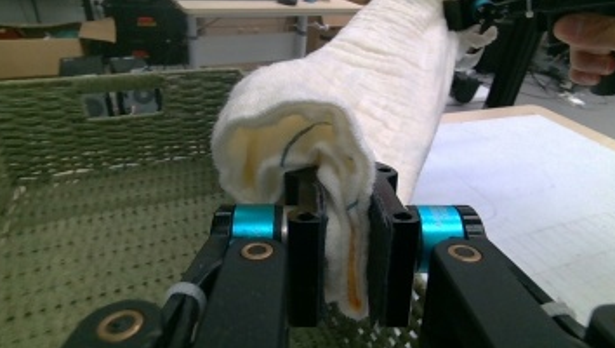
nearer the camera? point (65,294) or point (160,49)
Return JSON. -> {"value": "point (65,294)"}
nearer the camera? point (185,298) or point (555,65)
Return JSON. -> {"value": "point (185,298)"}
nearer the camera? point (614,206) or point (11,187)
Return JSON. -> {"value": "point (11,187)"}
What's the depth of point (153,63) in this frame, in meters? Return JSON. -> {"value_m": 2.622}
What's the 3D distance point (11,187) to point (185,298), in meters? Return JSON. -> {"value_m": 0.439}
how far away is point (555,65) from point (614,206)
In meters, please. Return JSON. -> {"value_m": 3.411}
